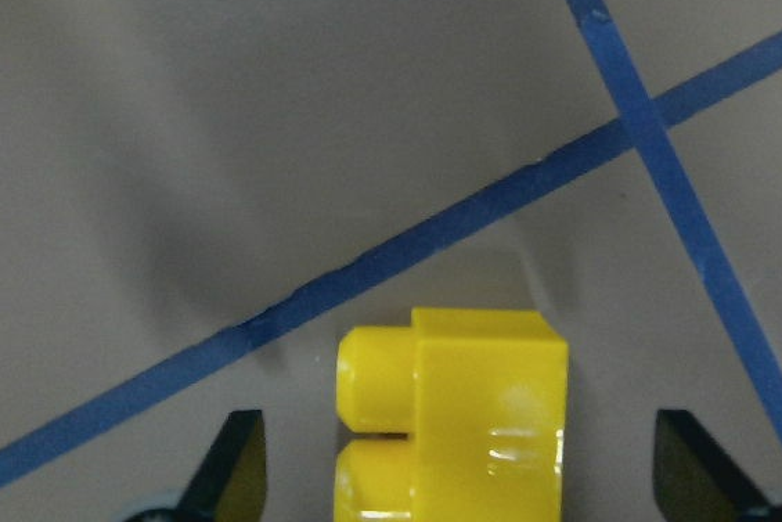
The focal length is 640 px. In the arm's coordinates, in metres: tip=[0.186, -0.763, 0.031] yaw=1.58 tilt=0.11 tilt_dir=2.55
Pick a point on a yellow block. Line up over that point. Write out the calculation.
Yellow block: pixel (469, 382)
Spot straight below the gripper: (463, 422)
Gap right in the picture ~ 0.001 m
Gap up in the picture ~ 0.010 m
Picture right, in the arm's axes = (cos(yaw), sin(yaw)) = (cos(1.58), sin(1.58)) = (-0.009, 1.000)
Picture up, in the arm's axes = (-sin(yaw), cos(yaw)) = (-1.000, -0.009)
Move = gap right * picture right + gap up * picture up = 0.001 * (-0.009, 1.000) + 0.010 * (-1.000, -0.009) = (-0.010, 0.001) m
Target = tip + move = (0.186, -0.763) + (-0.010, 0.001) = (0.176, -0.762) m
Length of the move = sqrt((-0.010)**2 + 0.001**2) = 0.010 m
Lined up already (within 0.02 m)? 0.010 < 0.02, so yes
